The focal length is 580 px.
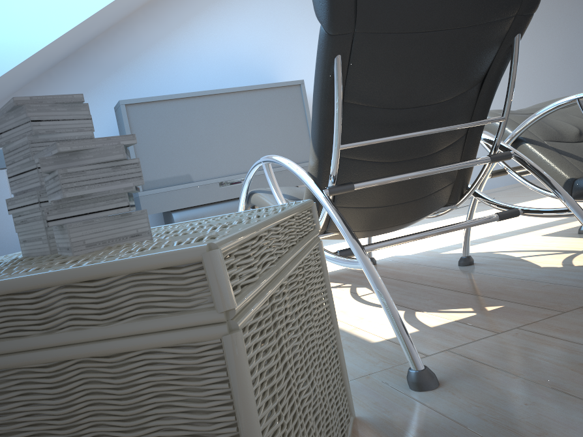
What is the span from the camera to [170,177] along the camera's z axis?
482 centimetres

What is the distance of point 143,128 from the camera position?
4.74 m

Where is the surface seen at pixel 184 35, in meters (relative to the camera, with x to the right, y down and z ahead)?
(-1.00, -1.70, 5.38)

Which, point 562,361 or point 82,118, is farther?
point 562,361

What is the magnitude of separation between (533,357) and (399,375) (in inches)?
13.5

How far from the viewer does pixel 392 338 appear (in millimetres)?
1859

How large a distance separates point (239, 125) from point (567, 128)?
3.11 m

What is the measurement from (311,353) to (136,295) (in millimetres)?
458

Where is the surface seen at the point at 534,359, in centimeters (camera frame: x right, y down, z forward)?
(62, 36, 147)

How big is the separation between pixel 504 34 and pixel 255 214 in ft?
4.04

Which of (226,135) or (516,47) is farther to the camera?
(226,135)

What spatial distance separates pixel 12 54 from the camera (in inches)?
168

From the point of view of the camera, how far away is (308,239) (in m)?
1.13

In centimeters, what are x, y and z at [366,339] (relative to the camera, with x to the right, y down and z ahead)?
(25, 40, 190)

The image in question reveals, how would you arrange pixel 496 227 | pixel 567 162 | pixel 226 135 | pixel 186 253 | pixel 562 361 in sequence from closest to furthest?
1. pixel 186 253
2. pixel 562 361
3. pixel 567 162
4. pixel 496 227
5. pixel 226 135

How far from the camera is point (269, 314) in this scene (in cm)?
77

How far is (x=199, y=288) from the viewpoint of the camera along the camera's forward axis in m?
0.60

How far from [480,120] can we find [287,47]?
408cm

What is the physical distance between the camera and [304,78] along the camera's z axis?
5.78m

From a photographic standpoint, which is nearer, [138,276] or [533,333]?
[138,276]

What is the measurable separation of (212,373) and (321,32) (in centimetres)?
123

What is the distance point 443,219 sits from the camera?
4.85 m

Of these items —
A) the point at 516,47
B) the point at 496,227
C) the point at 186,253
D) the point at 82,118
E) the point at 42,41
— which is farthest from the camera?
the point at 42,41
